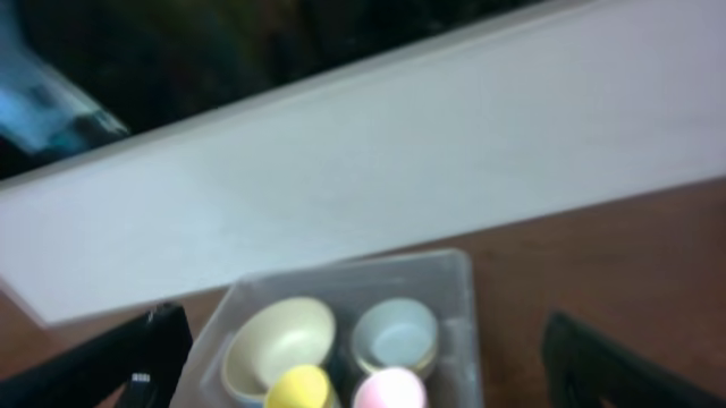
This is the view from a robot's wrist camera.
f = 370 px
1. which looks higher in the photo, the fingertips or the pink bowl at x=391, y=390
the fingertips
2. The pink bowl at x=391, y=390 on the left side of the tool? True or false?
false
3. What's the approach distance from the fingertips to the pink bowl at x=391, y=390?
approximately 8.1 in
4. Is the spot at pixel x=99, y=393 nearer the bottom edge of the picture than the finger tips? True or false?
true
